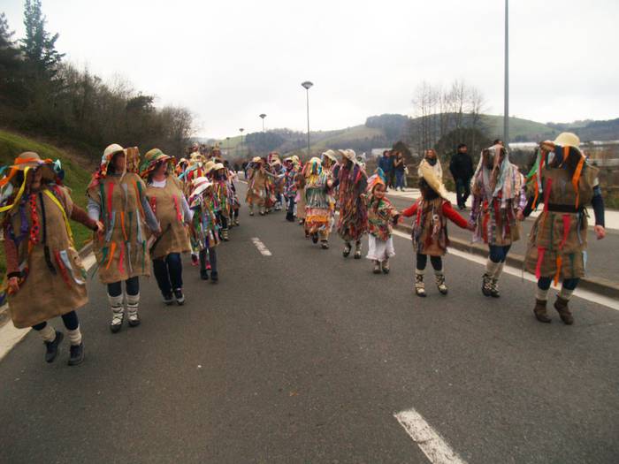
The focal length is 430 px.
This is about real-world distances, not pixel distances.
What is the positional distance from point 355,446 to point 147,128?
131 ft

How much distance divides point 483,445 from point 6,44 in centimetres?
4984

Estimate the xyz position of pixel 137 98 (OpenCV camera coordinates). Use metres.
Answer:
(-17.66, -13.71, 44.50)

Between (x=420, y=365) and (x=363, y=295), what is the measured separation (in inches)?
79.8

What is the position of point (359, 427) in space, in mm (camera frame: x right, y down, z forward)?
(336, 1315, 2918)

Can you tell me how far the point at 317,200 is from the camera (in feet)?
30.2

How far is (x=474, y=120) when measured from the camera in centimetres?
4147

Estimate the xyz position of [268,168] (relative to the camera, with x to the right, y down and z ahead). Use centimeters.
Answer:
(-145, -225, 1534)

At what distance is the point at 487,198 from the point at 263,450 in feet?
13.4

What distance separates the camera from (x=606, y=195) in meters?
12.4

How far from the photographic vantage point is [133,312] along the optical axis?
496 cm

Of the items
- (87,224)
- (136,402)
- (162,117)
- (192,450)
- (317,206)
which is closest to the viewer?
(192,450)

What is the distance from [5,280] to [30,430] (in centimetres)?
135

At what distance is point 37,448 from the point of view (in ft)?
9.37

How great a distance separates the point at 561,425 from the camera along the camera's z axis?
2.86 m

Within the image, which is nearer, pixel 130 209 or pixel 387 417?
pixel 387 417

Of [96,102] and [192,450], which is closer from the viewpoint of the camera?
[192,450]

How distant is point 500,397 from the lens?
3.21 metres

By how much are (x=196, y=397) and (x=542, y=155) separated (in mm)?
4143

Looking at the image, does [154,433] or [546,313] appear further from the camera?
[546,313]

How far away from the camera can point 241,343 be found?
4352 millimetres

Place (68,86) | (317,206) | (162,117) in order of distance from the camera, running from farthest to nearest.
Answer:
1. (162,117)
2. (68,86)
3. (317,206)

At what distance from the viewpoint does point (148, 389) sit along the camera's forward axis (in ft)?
11.6
